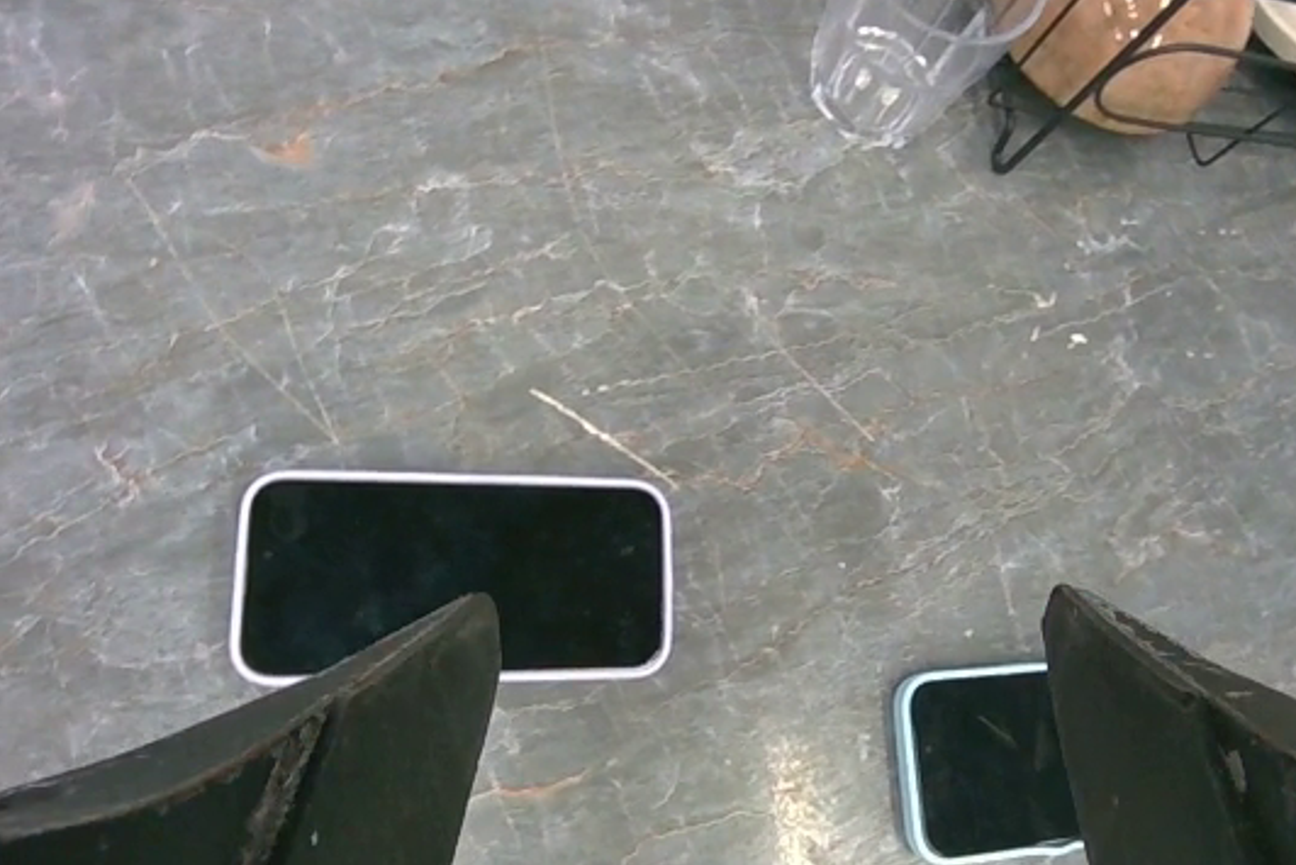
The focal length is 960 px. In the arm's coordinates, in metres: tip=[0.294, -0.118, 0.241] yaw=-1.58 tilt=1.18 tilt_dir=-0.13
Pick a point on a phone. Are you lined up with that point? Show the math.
Phone: pixel (347, 554)
Where the gripper would land if lowered straight down: (613, 711)
Gap right in the picture ≈ -0.097 m
Gap up in the picture ≈ 0.051 m
Picture right, in the arm's axes = (cos(yaw), sin(yaw)) = (cos(-1.58), sin(-1.58)) = (-0.009, -1.000)
Picture up, in the arm's axes = (-sin(yaw), cos(yaw)) = (1.000, -0.009)
Move = gap right × picture right + gap up × picture up = -0.097 × (-0.009, -1.000) + 0.051 × (1.000, -0.009) = (0.052, 0.097) m
Goal = tip + move = (0.294, -0.118) + (0.052, 0.097) = (0.346, -0.021) m
Length of the move = √(0.052² + 0.097²) = 0.110 m
Lined up (within 0.02 m)? 0.110 ≥ 0.02, so no
